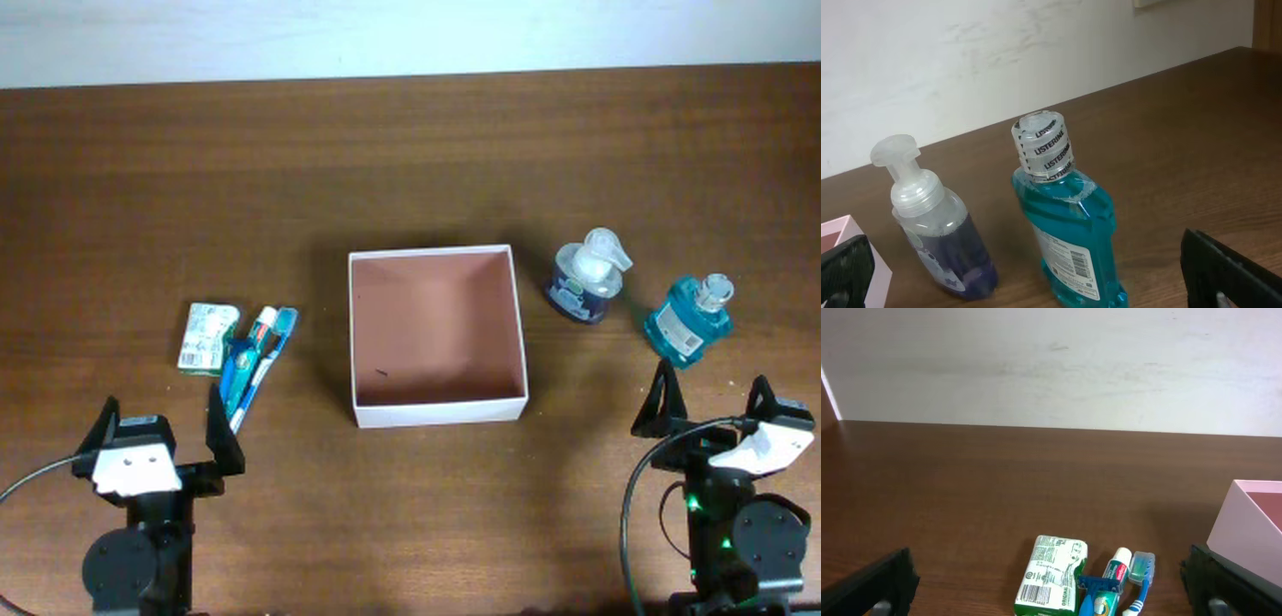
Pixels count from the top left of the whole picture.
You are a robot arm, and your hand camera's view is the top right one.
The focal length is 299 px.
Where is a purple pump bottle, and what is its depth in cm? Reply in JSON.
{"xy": [939, 230], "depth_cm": 23.4}
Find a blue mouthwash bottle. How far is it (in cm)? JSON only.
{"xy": [1068, 225], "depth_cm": 17.4}
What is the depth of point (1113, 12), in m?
0.566
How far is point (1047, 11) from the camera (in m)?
0.549
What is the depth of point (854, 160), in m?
0.627
